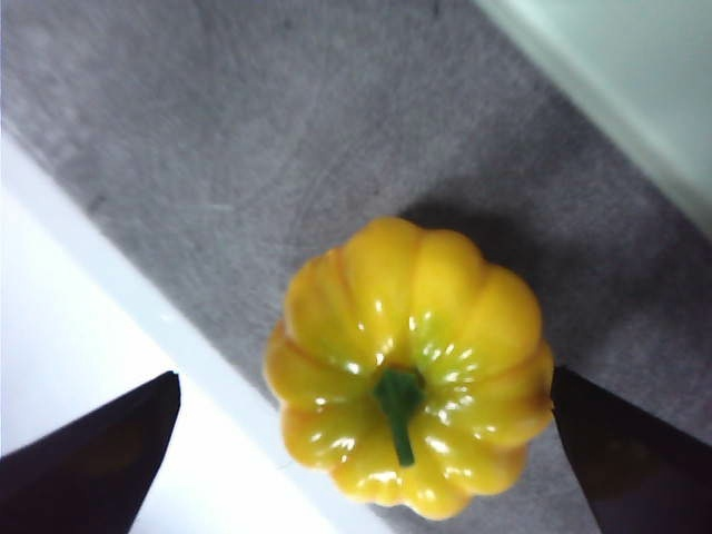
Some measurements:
Depth estimate for point (596, 517), please. Use millimeters. A rough figure will do. Format: JSON
=> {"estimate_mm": 104}
Depth estimate for point (225, 206), please. Use millimeters. A rough figure will do. Format: JSON
=> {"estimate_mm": 182}
Depth estimate for point (87, 474), please. Use millimeters. A rough figure will do. Format: JSON
=> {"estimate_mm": 89}
Depth estimate for point (572, 364), please. Use millimeters. A rough figure will do. Format: JSON
=> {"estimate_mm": 167}
Depth estimate for point (52, 241), please. Use millimeters. A rough figure will do. Format: JSON
=> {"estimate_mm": 200}
Depth estimate for point (513, 79), please. Use millimeters. A rough figure will do. Format: JSON
=> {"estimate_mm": 155}
What's the distance to point (89, 161) from the camera position? Use millimeters. A rough figure will do. Format: JSON
=> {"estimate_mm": 190}
